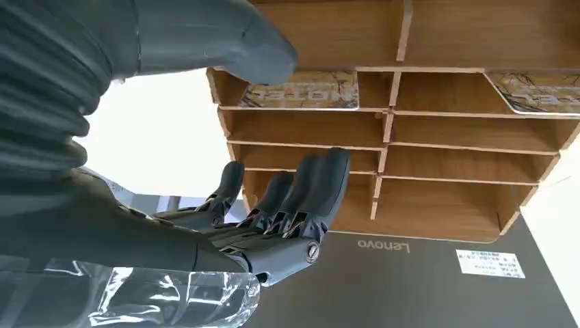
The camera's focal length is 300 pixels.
Identify whichever of the spot at pixel (384, 92) and the spot at pixel (418, 309) lies farther from the camera.

Of the pair the spot at pixel (384, 92) and the spot at pixel (418, 309), the one farther out is the spot at pixel (418, 309).

Find the depth of the spot at pixel (379, 315). A rough figure will do.

The spot at pixel (379, 315) lies at roughly 306 mm from the camera.

How far into the scene is the spot at pixel (481, 226), counting from the camera? A rough figure will do.

In camera coordinates, the spot at pixel (481, 226) has a depth of 229 mm.

What is the depth value of the spot at pixel (383, 63)? A rough figure will do.

The range from the camera to the spot at pixel (383, 63) is 150 mm.

The spot at pixel (535, 313) vs the spot at pixel (217, 177): is the first one nearer the camera? (Y/N)

Y.

Give an estimate of the distance between the spot at pixel (481, 226) and the spot at pixel (535, 313). A rough figure will do.

The vector from the spot at pixel (481, 226) to the spot at pixel (535, 313) has a length of 165 mm.

